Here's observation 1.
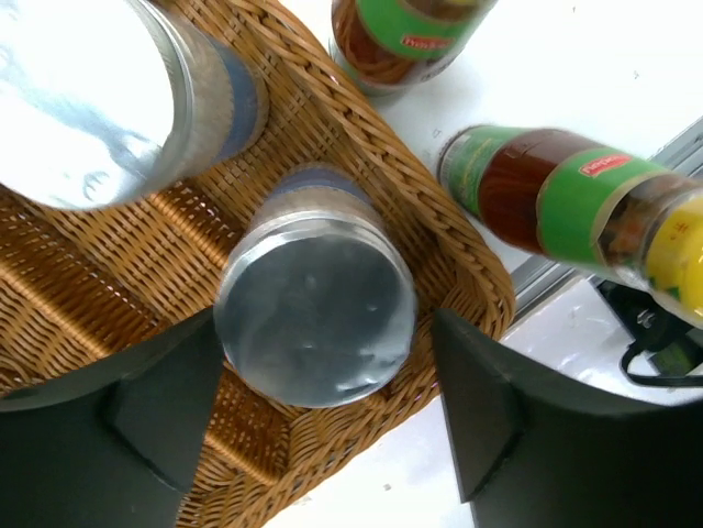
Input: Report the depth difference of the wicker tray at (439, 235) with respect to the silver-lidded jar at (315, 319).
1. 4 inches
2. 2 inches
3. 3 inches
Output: 1.
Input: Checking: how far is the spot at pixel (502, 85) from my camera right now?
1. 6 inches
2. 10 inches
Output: 2.
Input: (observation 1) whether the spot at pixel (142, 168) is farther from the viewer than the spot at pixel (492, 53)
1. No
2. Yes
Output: 1.
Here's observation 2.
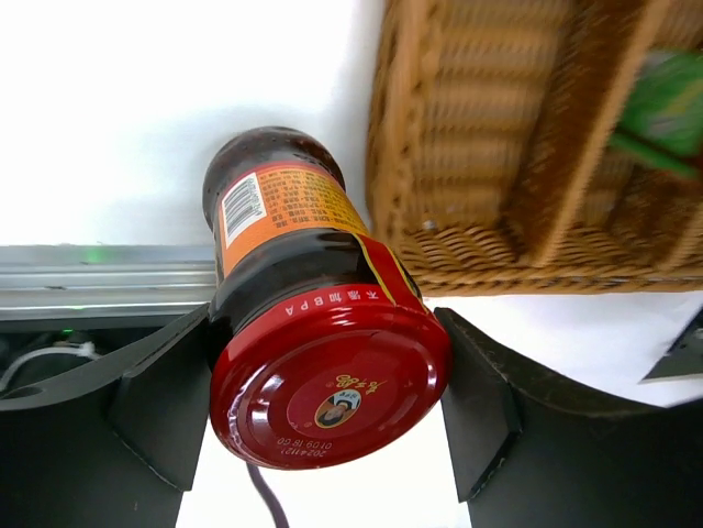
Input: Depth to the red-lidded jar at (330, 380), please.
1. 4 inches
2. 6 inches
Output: 1.
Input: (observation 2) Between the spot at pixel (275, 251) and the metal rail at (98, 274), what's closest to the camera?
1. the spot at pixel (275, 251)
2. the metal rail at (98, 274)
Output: 1.
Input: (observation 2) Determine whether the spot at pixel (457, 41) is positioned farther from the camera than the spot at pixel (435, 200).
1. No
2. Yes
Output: 1.
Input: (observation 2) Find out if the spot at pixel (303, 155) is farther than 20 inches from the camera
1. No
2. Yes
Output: 1.
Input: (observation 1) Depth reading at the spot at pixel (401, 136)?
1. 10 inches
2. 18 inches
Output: 1.
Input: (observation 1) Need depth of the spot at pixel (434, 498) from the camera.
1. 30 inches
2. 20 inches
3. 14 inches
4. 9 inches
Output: 3.
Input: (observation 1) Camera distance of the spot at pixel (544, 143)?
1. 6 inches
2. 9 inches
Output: 1.
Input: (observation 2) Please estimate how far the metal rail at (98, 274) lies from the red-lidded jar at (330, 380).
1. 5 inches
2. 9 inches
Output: 2.
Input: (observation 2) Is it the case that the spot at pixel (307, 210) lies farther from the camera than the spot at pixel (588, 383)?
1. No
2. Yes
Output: 1.
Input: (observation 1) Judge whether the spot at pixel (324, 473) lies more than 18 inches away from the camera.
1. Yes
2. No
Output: 2.
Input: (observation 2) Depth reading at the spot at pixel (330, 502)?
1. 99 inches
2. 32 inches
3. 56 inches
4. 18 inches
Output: 4.
